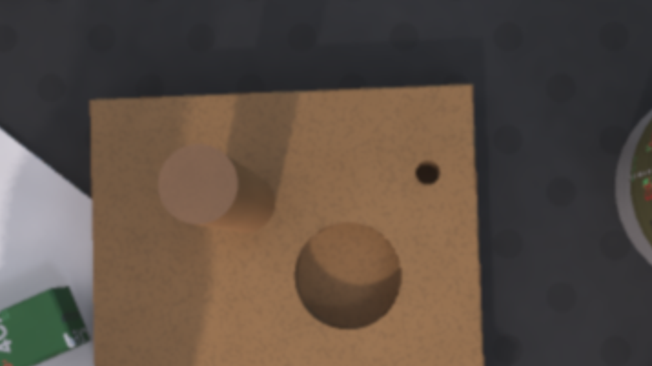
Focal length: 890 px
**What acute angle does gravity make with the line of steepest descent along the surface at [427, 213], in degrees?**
~90 degrees

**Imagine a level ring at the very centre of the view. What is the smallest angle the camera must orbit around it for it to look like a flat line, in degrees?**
~84 degrees

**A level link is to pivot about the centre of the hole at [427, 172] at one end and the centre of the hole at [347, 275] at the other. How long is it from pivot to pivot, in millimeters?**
~35 millimeters

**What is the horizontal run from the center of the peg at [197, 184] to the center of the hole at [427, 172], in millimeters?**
~50 millimeters

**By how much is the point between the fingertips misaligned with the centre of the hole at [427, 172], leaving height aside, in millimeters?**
~50 millimeters

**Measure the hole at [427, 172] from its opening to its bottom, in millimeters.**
~11 millimeters

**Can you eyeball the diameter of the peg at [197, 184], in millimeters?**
~16 millimeters

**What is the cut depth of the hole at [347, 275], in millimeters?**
~12 millimeters

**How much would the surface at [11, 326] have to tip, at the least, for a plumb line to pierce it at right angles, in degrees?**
~0 degrees

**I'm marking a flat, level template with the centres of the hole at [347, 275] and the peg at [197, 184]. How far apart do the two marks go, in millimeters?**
~34 millimeters

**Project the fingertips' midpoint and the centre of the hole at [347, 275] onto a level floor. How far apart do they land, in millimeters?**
~16 millimeters

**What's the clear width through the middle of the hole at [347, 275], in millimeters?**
~29 millimeters

